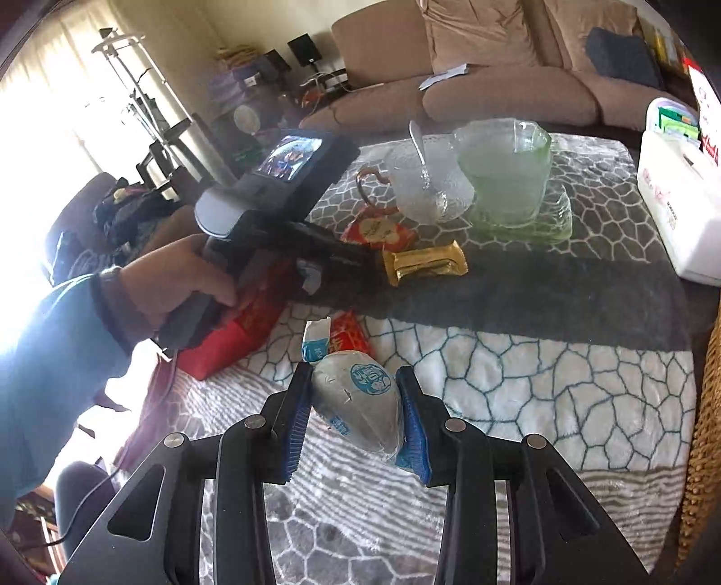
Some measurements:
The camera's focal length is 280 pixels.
How wide does the blue logo at (371, 380) measure, in mm? Tell me briefly.
16 mm wide.
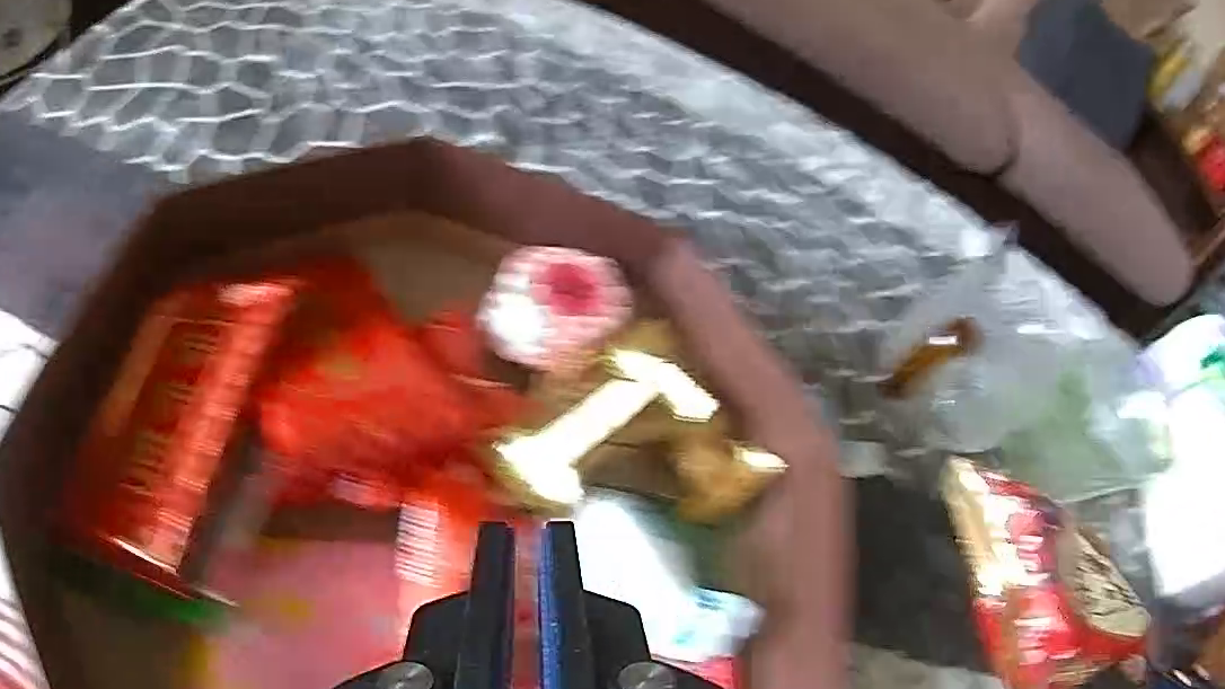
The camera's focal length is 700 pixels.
How wide does the pink round sweet at (556, 303) measure, in mm? Tell me briefly.
47 mm wide.
